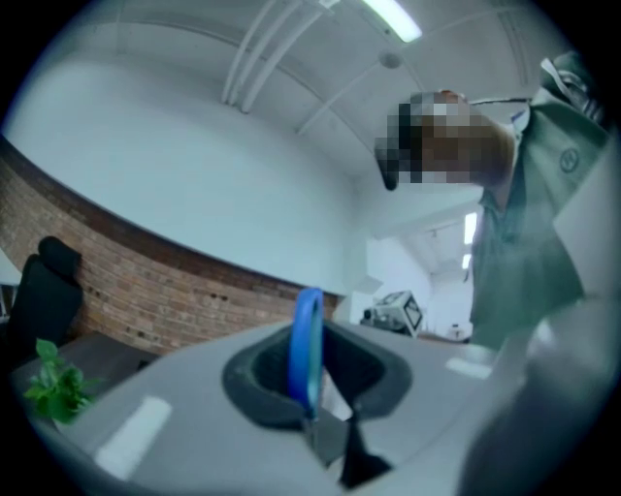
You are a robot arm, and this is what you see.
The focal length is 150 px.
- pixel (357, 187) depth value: 189 centimetres
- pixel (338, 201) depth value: 156 centimetres
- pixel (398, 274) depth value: 229 centimetres
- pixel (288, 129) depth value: 131 centimetres
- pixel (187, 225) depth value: 64 centimetres
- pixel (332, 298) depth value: 137 centimetres
